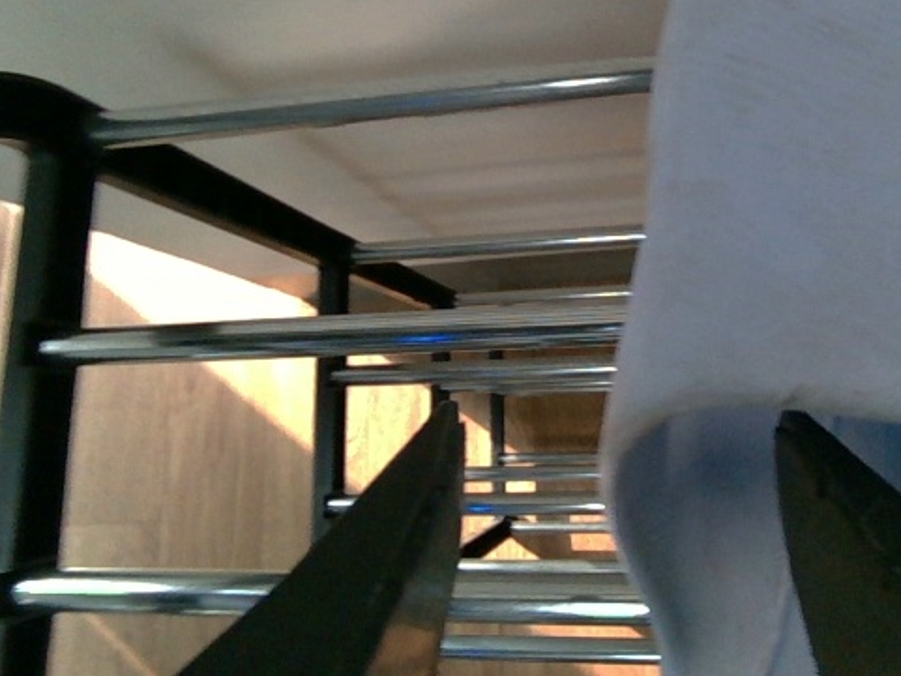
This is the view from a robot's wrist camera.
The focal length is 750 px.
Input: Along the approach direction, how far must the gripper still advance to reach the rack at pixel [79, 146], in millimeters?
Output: 110 mm
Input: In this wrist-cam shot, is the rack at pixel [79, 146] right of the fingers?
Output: no
